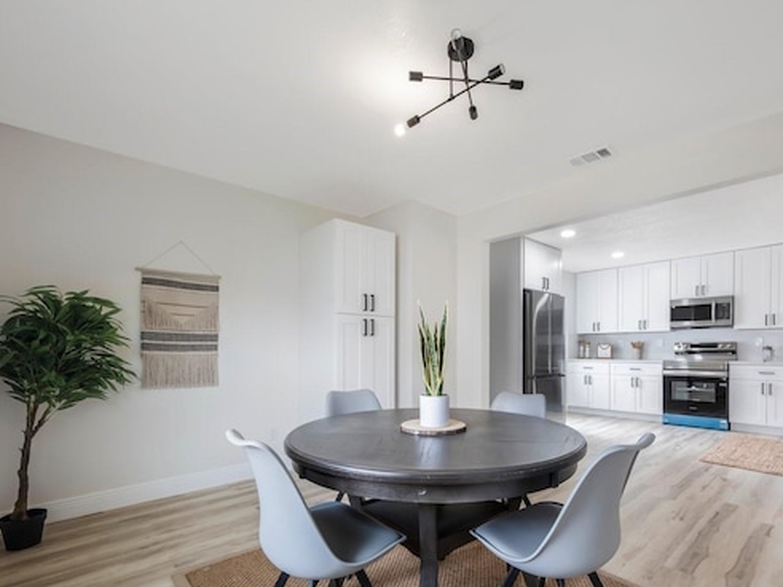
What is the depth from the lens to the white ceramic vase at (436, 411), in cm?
184.4
